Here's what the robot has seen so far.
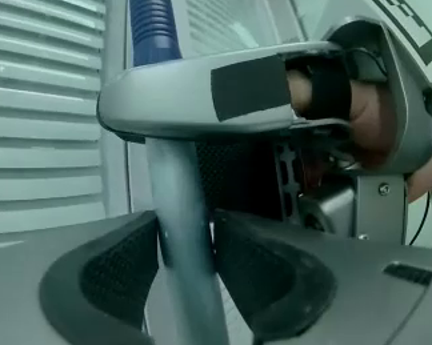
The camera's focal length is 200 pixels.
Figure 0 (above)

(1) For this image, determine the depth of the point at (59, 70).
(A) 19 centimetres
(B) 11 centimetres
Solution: B
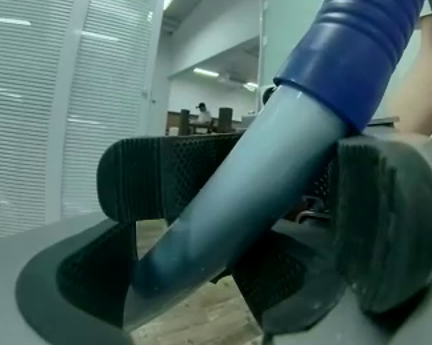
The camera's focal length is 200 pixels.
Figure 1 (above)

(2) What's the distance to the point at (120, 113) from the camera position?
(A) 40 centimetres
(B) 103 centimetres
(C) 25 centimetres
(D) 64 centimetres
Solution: B
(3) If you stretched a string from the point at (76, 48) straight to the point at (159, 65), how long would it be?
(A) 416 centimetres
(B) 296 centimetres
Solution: A
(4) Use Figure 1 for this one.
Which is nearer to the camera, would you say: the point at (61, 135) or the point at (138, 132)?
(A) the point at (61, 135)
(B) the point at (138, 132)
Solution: A
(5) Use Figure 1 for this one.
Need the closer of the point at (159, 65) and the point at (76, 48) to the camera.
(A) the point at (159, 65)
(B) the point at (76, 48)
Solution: B
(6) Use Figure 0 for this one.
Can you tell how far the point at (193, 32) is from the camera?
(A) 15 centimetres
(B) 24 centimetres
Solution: B
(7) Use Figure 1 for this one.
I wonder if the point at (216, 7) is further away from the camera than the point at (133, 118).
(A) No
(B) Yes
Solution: B
